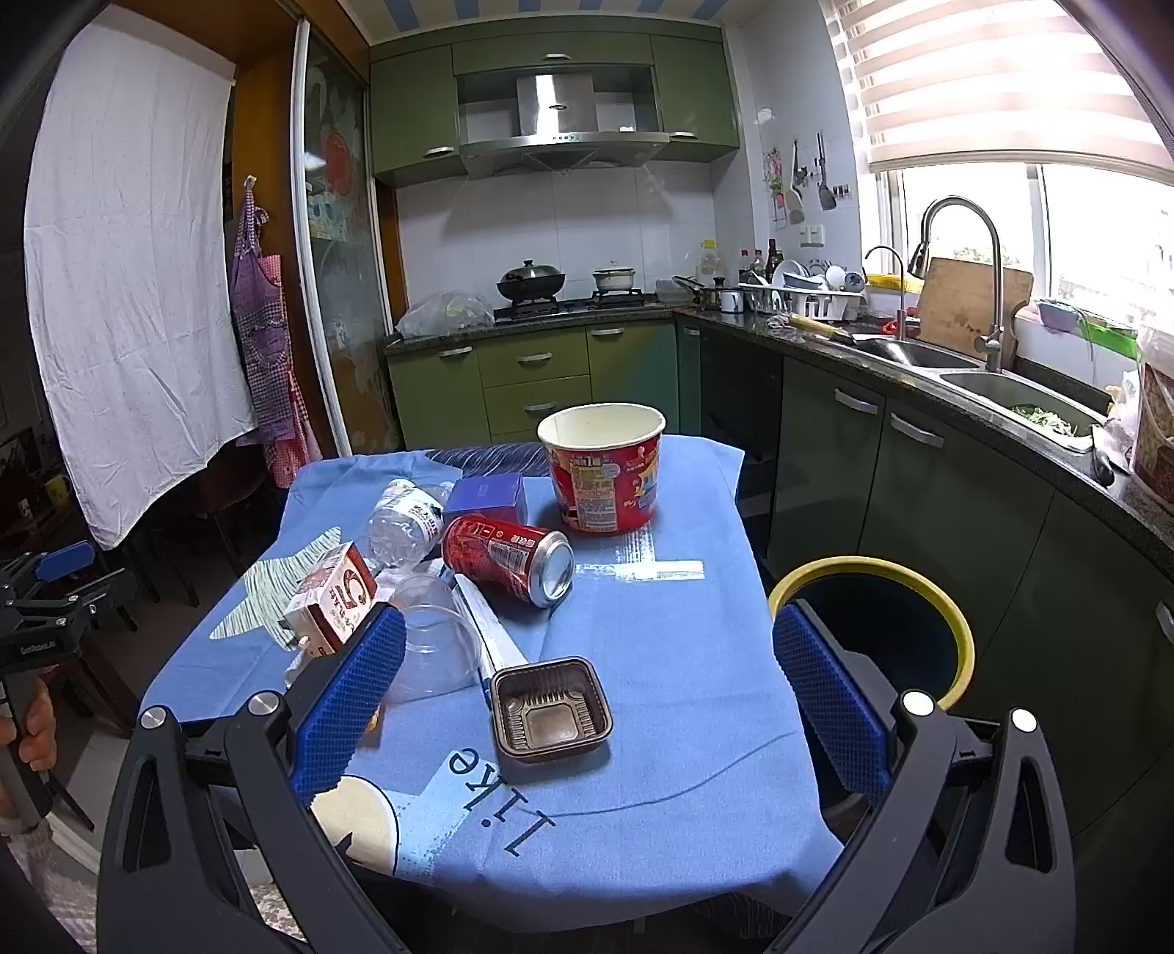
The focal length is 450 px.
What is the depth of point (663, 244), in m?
2.252
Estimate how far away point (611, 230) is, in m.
2.198
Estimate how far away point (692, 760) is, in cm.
23.8
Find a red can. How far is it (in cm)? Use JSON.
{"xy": [532, 561], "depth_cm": 35.3}
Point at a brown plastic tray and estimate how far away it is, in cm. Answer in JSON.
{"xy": [552, 710], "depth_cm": 28.0}
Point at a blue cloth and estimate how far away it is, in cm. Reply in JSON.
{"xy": [695, 803], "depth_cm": 21.0}
